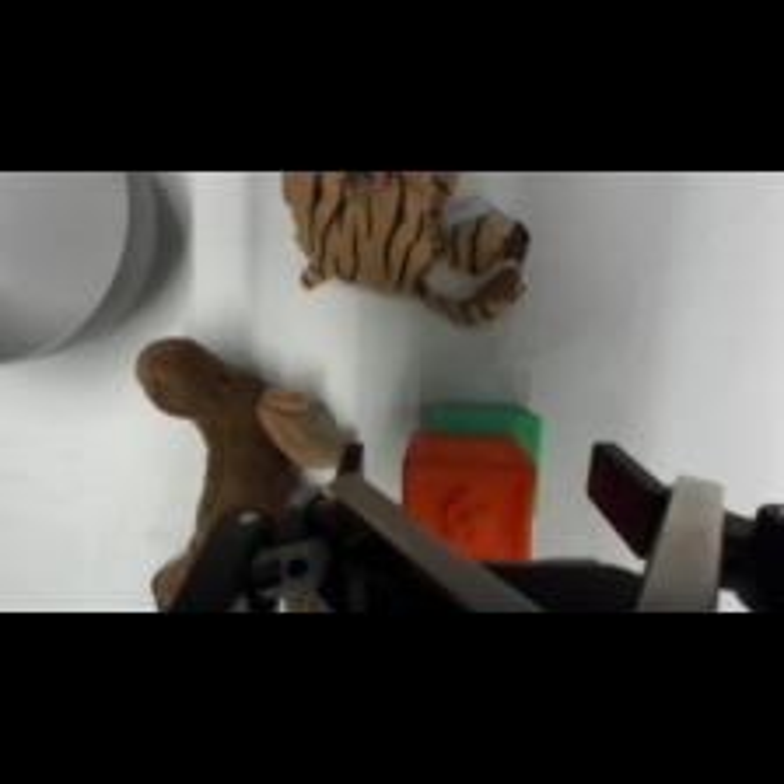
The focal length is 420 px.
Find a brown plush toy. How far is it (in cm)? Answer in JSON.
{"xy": [257, 435], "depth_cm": 23.3}
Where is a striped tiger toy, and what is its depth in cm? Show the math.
Pixel: (372, 229)
Edge pixels: (302, 248), (526, 248)
Size in the image = 526 - 302 = 224 px
True size ≈ 11.7 cm
Distance = focal length * true size / size in the image = 420 * 11.7 / 224 = 21.9 cm
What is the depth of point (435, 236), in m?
0.210
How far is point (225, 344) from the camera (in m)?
0.275
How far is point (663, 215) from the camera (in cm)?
25.0
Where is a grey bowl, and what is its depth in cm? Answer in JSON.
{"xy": [78, 250], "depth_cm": 27.3}
